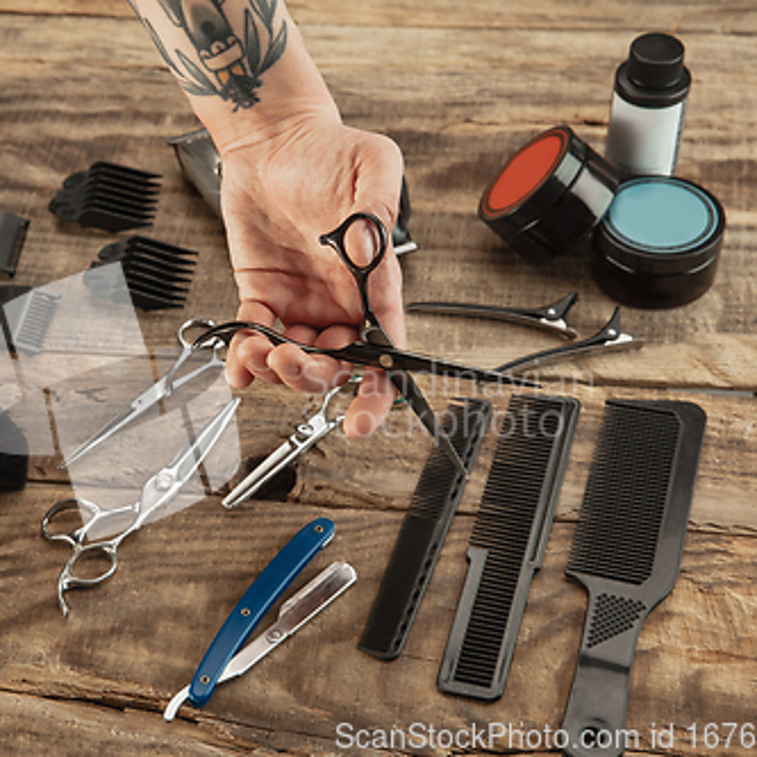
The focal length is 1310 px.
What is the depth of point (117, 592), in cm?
72.4
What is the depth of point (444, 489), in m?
0.745
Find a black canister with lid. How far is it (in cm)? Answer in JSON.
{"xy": [649, 107], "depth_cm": 79.8}
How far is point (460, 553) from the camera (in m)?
0.723
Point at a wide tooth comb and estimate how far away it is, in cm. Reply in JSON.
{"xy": [508, 544], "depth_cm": 71.6}
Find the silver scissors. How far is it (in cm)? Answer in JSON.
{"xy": [130, 512], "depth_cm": 74.5}
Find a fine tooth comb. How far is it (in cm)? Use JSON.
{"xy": [626, 555], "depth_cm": 70.4}
